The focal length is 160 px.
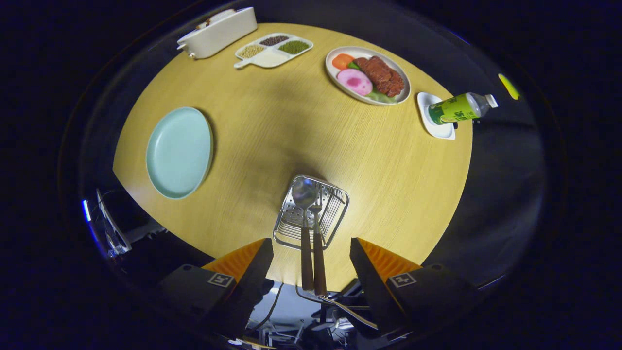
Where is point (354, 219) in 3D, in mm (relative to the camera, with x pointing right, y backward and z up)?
(72, -283, -82)

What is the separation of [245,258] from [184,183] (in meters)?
0.269

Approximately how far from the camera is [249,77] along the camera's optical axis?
0.252 meters

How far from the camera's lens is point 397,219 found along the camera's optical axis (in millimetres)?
292

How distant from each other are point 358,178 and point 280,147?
6.05 inches

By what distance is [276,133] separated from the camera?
0.265 metres

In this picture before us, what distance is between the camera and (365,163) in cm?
28.0

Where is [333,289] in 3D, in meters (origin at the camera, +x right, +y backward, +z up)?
(0.043, -0.296, -0.297)

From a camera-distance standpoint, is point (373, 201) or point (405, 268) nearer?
point (405, 268)

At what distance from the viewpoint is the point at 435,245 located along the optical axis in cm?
31.9

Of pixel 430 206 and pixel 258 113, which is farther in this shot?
pixel 430 206

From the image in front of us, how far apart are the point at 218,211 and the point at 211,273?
0.229m

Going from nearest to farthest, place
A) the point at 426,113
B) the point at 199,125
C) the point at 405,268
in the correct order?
the point at 405,268 < the point at 199,125 < the point at 426,113

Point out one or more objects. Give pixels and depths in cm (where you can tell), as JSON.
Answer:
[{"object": "pale green plate", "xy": [180, 151], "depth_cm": 24.4}, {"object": "round wooden table", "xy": [272, 136], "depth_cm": 26.5}, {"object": "white box", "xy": [218, 31]}, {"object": "small white dish", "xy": [436, 127], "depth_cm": 28.9}, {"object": "green-labelled bottle", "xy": [459, 108]}, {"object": "fork", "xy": [317, 210]}]

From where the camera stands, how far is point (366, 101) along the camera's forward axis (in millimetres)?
267

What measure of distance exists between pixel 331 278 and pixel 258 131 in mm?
378

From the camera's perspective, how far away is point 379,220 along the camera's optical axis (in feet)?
0.946

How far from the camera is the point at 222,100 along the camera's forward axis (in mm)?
251
